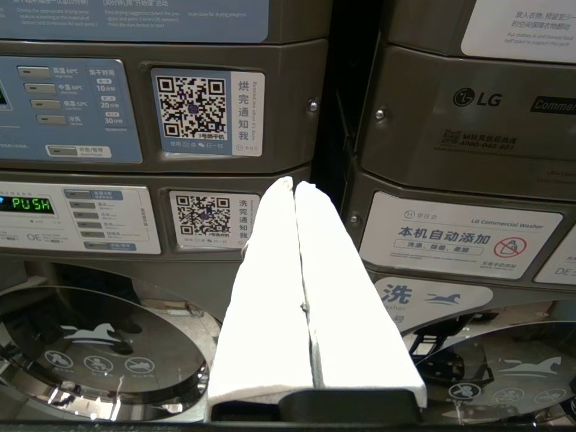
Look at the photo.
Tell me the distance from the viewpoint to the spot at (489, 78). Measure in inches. About 13.2 in from the camera.
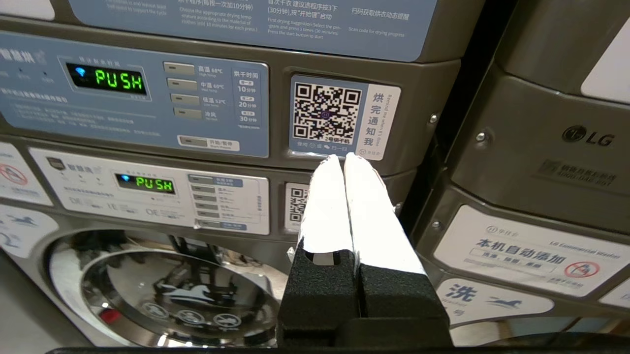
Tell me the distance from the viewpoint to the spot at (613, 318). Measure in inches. About 16.7 in from the camera.
